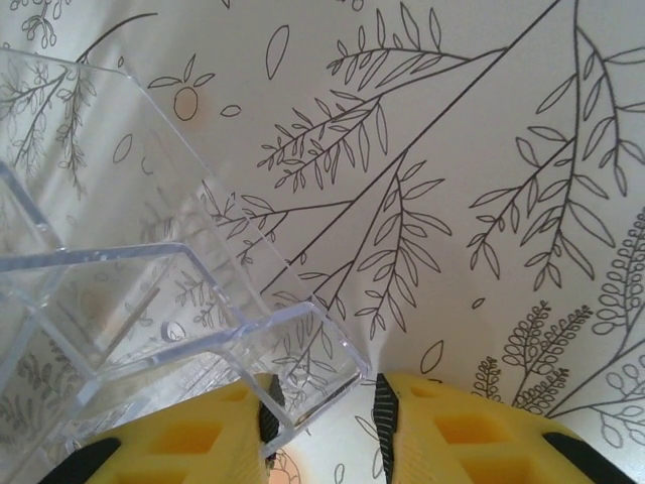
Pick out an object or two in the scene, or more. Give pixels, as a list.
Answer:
- clear tray (151, 291)

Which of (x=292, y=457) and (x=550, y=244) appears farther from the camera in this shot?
(x=292, y=457)

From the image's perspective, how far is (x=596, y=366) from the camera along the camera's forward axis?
0.07m

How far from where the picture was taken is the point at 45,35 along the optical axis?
0.385ft

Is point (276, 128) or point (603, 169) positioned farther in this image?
point (276, 128)

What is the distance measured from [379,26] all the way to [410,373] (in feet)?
0.24

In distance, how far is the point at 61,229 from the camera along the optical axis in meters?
0.13

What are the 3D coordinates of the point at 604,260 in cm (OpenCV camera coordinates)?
(4.9, 0.3, 6.9)

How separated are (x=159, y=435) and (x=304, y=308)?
42 millimetres

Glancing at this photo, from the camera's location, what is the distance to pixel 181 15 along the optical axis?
95 millimetres

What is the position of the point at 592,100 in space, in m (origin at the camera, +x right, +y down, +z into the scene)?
(0.045, -0.024, 0.065)

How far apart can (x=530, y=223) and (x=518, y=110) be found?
0.81 inches

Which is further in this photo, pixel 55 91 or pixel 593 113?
pixel 55 91

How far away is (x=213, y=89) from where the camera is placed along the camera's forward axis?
0.10 metres

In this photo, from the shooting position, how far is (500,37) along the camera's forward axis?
0.07m

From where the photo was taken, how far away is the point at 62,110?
0.396 feet

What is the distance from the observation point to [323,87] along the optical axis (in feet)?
0.28
